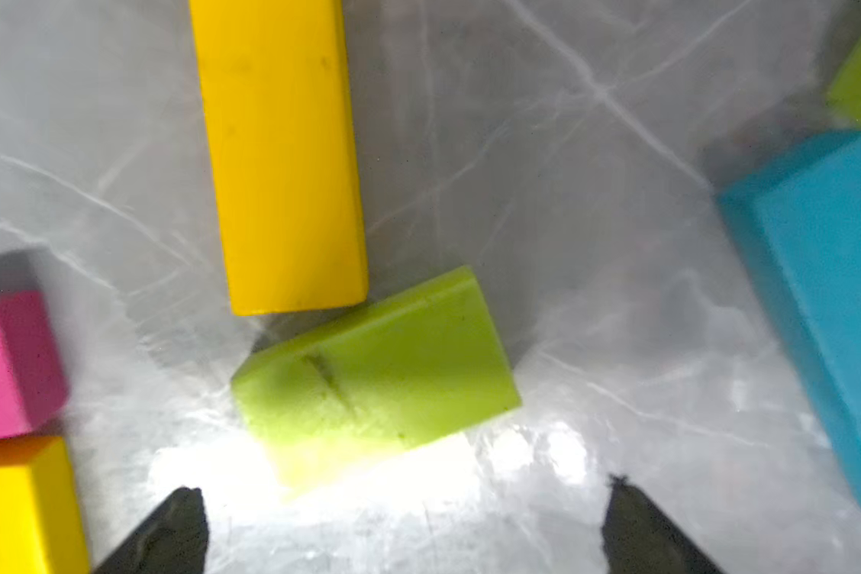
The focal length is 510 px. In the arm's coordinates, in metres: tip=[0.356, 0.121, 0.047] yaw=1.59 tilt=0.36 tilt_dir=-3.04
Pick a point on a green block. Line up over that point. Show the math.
Green block: pixel (395, 376)
Spot straight below the gripper: (390, 454)
Offset right in the image: about 0.001 m
Offset up in the image: about 0.017 m
Image right, in the arm's axes = (cos(yaw), sin(yaw)) = (cos(1.59), sin(1.59)) = (-0.019, 1.000)
Image up, in the arm's axes = (-sin(yaw), cos(yaw)) = (-1.000, -0.019)
Move = offset right * image right + offset up * image up = 0.001 * (-0.019, 1.000) + 0.017 * (-1.000, -0.019) = (-0.017, 0.001) m
New position = tip + move = (0.356, 0.121) + (-0.017, 0.001) = (0.339, 0.122) m
Length of the move = sqrt((-0.017)^2 + 0.001^2) = 0.017 m
Lined up before the move (within 0.02 m)? 0.017 < 0.02, so yes
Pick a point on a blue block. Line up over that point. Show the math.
Blue block: pixel (817, 217)
Spot straight below the gripper: (390, 454)
Offset right in the image: about 0.091 m
Offset up in the image: about 0.050 m
Image right, in the arm's axes = (cos(yaw), sin(yaw)) = (cos(1.59), sin(1.59)) = (-0.019, 1.000)
Image up, in the arm's axes = (-sin(yaw), cos(yaw)) = (-1.000, -0.019)
Move = offset right * image right + offset up * image up = 0.091 * (-0.019, 1.000) + 0.050 * (-1.000, -0.019) = (-0.052, 0.090) m
New position = tip + move = (0.356, 0.121) + (-0.052, 0.090) = (0.304, 0.211) m
Length of the move = sqrt((-0.052)^2 + 0.090^2) = 0.104 m
Lined up before the move (within 0.02 m)? 0.104 >= 0.02, so no
